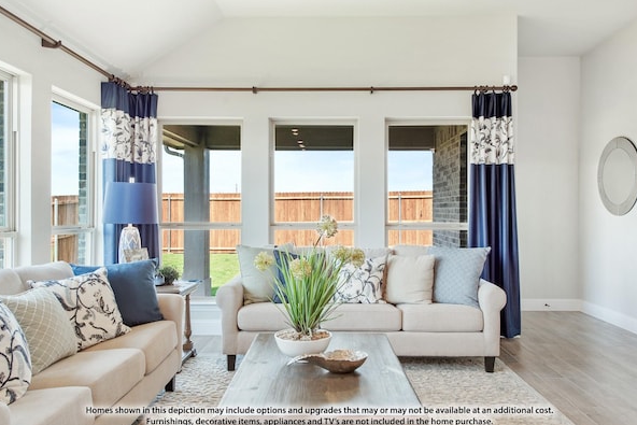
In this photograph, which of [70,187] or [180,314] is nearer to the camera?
[180,314]

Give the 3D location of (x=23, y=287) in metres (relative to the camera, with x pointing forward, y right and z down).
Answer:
(2.49, -1.59, 0.40)

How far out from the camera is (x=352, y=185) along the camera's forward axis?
4835 mm

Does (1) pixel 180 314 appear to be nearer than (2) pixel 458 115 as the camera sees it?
Yes

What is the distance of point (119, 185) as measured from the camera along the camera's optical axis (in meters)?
3.47

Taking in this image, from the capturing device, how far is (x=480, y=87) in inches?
177

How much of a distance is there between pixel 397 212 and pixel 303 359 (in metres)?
2.81

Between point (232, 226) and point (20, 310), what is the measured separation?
275cm

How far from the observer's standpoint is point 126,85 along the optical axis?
4.40 metres

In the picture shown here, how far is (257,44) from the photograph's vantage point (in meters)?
4.65

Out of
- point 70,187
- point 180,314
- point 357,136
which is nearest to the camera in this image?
point 180,314

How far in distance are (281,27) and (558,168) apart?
3.62m

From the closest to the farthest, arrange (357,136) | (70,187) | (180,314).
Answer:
(180,314), (70,187), (357,136)

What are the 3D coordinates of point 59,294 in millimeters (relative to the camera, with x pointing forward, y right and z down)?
(2441, -1363, 430)

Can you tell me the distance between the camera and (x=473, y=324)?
3.54m

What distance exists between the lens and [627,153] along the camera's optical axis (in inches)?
183

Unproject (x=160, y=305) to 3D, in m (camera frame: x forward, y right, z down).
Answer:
(3.09, -1.05, 0.62)

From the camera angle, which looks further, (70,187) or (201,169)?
(201,169)

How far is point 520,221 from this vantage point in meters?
5.48

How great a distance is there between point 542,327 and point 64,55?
16.6 feet

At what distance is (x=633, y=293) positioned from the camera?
4598mm

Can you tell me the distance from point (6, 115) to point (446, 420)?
11.4 feet

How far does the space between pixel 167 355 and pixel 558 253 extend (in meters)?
4.64
